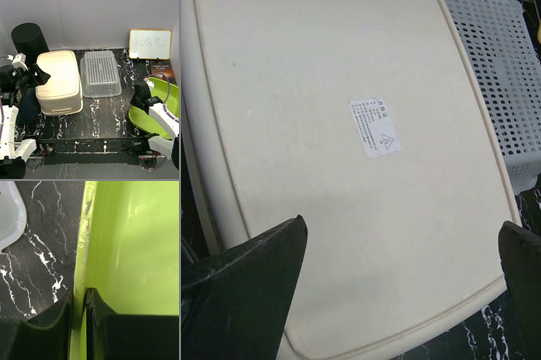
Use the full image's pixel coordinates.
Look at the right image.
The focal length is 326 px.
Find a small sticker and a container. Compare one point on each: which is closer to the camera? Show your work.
Small sticker: at (374, 127), depth ≈ 25.2 cm
Container: at (341, 211), depth ≈ 22.3 cm
Comparison: 22.3 < 25.2
Closer to the camera: container
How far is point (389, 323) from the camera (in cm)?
21.9
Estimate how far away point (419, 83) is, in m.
0.28
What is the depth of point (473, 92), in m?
0.31
